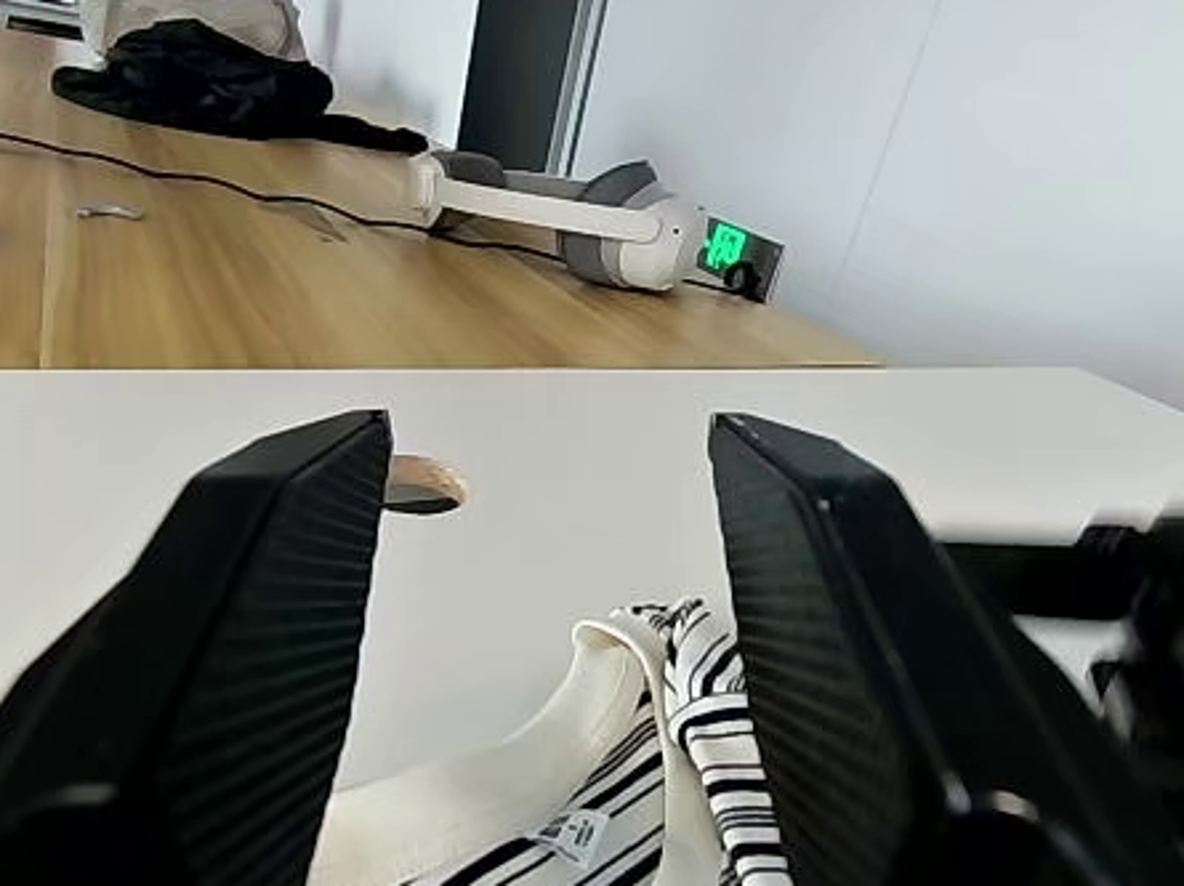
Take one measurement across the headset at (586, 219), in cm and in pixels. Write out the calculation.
Actual size ≈ 28.8 cm
Edge pixels: (412, 200), (705, 233)
Apparent size = √((705 - 412)² + (233 - 200)²) = 295 px
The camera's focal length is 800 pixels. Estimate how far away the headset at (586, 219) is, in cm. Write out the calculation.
Distance = focal length × actual size / apparent size = 800 × 28.8 / 295 = 78.1 cm
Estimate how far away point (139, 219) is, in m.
0.63
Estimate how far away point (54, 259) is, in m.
0.51
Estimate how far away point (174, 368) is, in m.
0.41
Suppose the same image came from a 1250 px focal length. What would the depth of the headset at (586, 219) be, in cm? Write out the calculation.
Distance = focal length × actual size / apparent size = 1250 × 28.8 / 295 = 122.0 cm
